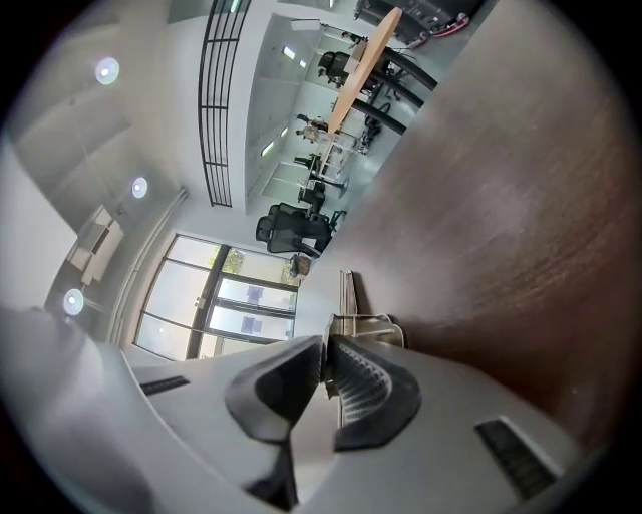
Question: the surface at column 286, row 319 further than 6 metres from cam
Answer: no

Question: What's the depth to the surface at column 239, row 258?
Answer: Its depth is about 4.37 metres.

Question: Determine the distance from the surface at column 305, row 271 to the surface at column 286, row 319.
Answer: Somewhere around 1.49 metres.

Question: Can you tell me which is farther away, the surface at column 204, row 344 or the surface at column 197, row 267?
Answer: It's the surface at column 197, row 267.

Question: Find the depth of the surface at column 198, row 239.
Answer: Looks like 4.07 metres.

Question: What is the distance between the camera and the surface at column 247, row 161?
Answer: 3.40 metres.

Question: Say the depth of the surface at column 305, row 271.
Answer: It's roughly 4.38 metres from the lens.

